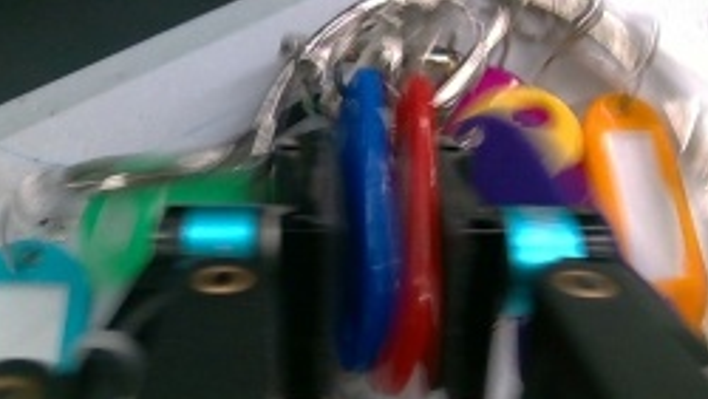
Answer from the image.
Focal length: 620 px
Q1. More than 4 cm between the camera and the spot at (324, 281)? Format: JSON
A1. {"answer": true}

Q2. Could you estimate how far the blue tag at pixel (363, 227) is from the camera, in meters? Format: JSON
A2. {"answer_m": 0.081}

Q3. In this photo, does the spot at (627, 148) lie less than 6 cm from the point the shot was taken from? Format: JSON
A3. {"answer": false}

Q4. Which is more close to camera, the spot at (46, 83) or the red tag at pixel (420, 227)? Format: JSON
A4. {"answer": "red tag at pixel (420, 227)"}

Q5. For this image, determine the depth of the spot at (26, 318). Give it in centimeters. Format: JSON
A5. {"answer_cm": 10.7}

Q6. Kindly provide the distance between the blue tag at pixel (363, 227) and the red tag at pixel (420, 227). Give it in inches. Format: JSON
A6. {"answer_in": 0.3}

